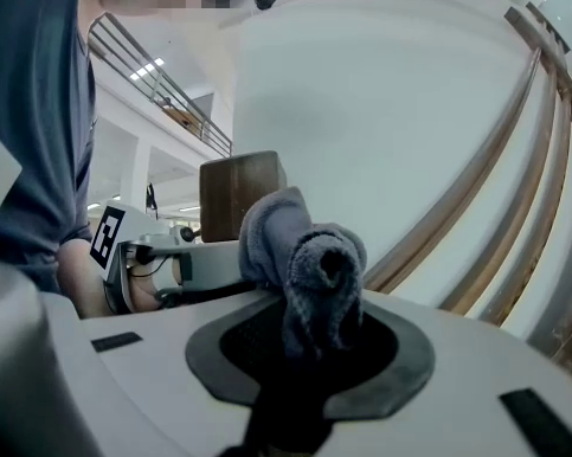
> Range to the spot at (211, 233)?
Roughly 31.8 cm from the viewpoint.
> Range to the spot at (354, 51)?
Roughly 39.7 cm from the viewpoint.
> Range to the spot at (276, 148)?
Roughly 44.6 cm from the viewpoint.
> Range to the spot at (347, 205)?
Roughly 40.7 cm from the viewpoint.
